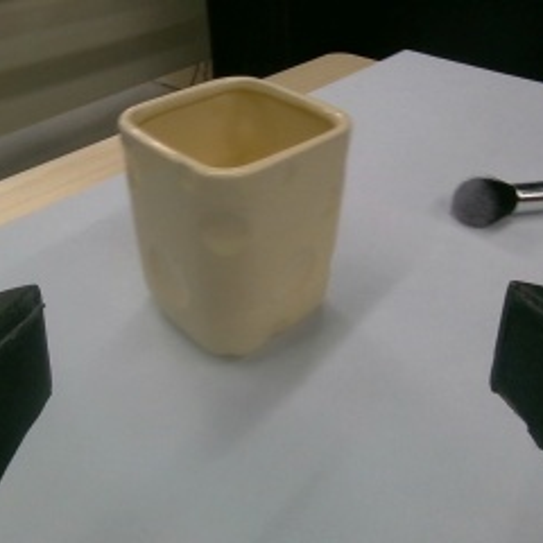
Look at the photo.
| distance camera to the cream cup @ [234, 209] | 7.2 inches. |
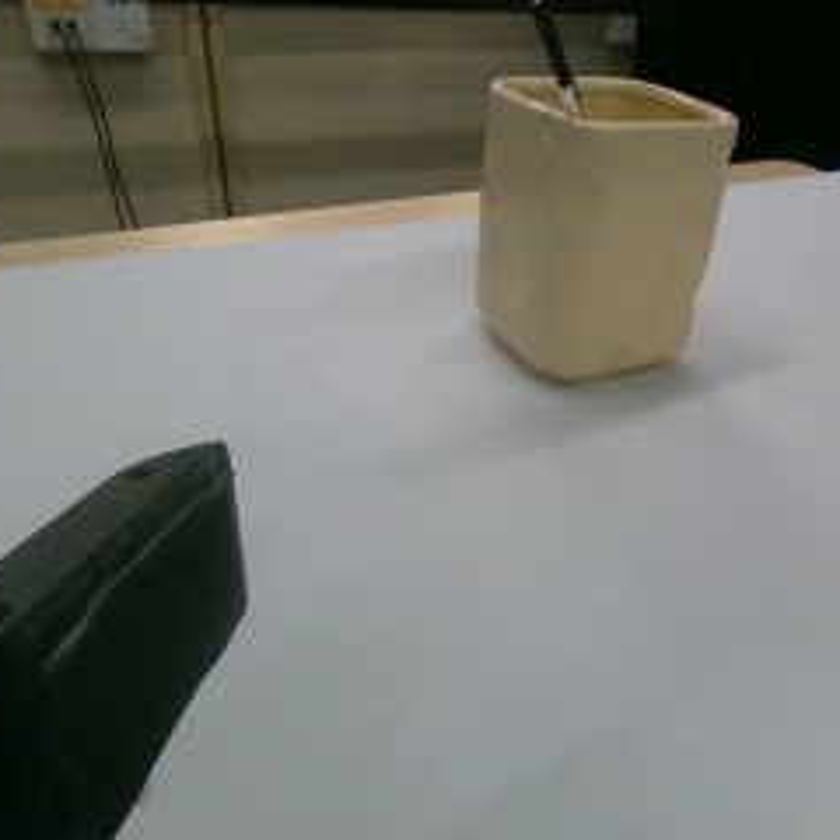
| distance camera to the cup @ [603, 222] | 11.0 inches. |
